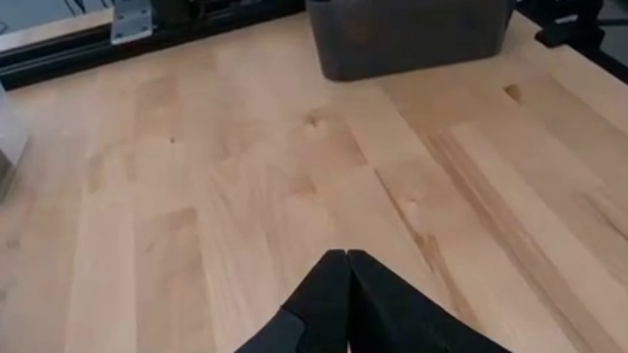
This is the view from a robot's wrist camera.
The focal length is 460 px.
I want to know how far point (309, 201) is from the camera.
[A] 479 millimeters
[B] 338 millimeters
[B]
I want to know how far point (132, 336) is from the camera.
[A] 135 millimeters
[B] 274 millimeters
[B]
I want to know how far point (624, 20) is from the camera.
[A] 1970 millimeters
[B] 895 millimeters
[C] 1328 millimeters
[A]
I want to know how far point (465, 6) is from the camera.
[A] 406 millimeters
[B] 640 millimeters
[A]
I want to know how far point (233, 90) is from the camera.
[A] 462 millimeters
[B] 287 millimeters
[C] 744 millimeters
[A]
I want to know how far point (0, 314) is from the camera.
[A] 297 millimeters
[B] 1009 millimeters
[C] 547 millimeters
[A]
